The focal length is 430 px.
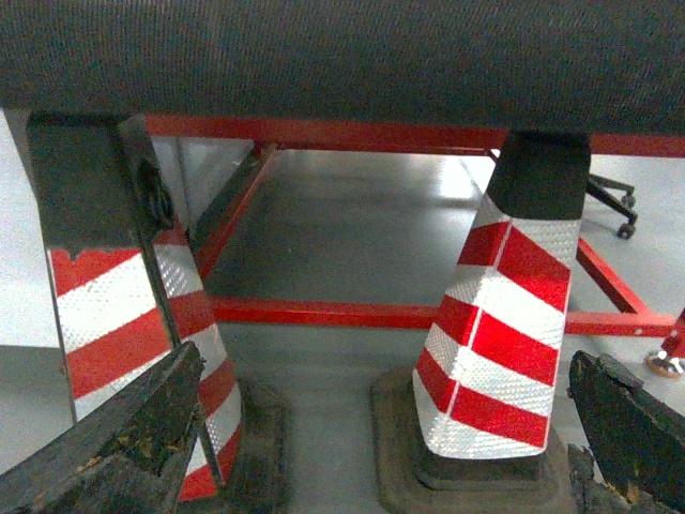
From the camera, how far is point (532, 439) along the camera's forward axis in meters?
0.702

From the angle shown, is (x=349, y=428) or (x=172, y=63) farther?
(x=349, y=428)

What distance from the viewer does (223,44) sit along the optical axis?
5.73 inches

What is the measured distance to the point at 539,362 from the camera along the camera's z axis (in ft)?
2.099

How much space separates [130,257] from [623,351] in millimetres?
1145

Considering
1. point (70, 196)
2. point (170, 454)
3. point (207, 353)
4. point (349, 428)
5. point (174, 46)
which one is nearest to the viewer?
point (170, 454)

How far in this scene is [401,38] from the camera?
5.72 inches

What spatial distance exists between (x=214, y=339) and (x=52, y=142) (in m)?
0.342

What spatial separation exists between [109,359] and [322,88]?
19.18 inches

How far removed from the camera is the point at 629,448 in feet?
0.258

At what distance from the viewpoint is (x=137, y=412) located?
7.5 centimetres

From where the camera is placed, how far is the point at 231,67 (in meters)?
0.150

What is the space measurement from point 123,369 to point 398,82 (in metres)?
0.506

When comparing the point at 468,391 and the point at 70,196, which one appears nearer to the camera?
the point at 70,196

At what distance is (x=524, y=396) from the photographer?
664mm

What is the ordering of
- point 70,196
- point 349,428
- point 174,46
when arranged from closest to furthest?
point 174,46
point 70,196
point 349,428

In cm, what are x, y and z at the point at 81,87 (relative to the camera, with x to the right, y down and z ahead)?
(-10.2, -6.8, 16.2)

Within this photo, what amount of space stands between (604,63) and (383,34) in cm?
7.9

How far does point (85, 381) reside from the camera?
1.726 ft

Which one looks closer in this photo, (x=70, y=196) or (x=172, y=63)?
(x=172, y=63)

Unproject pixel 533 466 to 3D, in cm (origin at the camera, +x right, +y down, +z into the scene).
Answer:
(30.6, 33.8, 73.0)

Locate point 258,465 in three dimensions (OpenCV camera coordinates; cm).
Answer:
(-15.9, 33.5, 72.7)

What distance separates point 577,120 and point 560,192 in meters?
0.411
